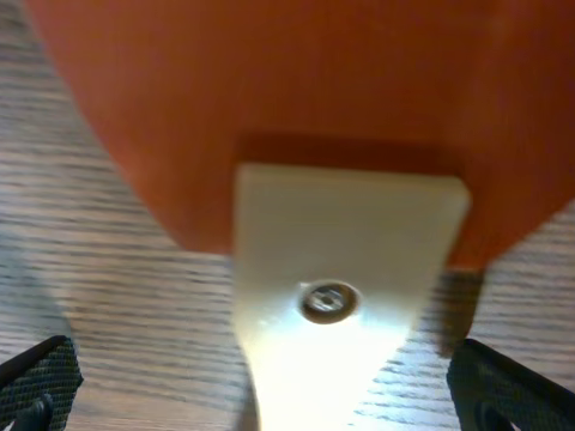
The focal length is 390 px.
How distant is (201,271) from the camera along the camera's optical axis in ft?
0.276

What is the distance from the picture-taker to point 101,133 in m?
0.053

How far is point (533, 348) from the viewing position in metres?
0.102

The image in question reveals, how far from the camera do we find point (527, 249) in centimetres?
8.5

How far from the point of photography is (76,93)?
5.0 cm

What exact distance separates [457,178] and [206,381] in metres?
0.083

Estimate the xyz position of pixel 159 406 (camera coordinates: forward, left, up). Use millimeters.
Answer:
(110, 37, -55)

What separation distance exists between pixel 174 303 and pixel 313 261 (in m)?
0.042

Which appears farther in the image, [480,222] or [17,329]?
[17,329]

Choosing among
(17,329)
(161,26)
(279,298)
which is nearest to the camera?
(161,26)

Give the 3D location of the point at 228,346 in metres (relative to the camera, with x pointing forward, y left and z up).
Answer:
(0.097, 0.015, -0.033)

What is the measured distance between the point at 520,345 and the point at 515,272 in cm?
2.5

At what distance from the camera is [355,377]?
3.07 inches

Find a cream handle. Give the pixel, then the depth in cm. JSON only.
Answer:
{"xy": [347, 240], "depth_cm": 6.0}

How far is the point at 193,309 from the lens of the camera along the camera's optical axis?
0.090 metres

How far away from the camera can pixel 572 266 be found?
0.289 ft

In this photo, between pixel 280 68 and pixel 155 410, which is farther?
pixel 155 410

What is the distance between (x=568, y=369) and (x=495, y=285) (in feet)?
0.132
